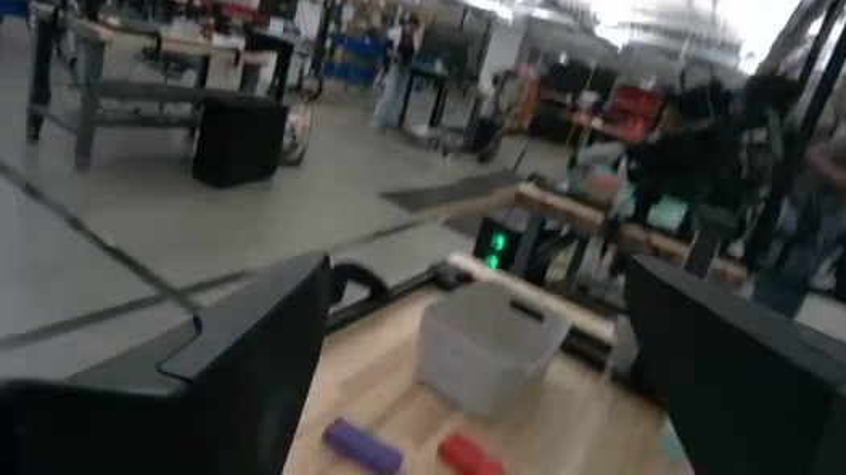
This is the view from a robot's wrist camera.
the purple block L/R of the jaws ... left
sensor-to-purple block distance ... 0.48 m
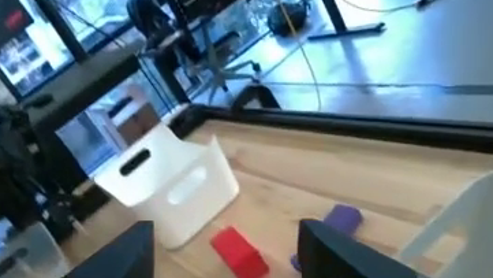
the red block located at (241, 256) L/R of the jaws ... right
sensor-to-red block located at (241, 256) distance ... 0.41 m
